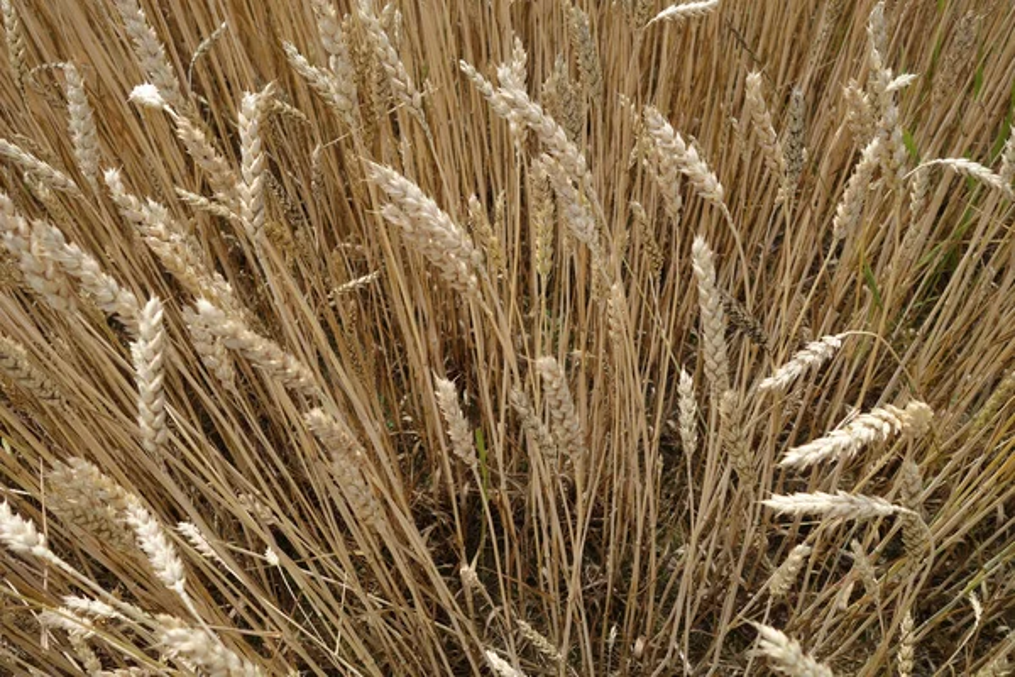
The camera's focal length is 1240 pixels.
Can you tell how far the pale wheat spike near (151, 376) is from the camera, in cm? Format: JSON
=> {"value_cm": 60}
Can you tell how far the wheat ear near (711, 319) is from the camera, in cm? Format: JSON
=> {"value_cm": 68}
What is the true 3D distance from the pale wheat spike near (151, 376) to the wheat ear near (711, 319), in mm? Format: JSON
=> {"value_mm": 296}
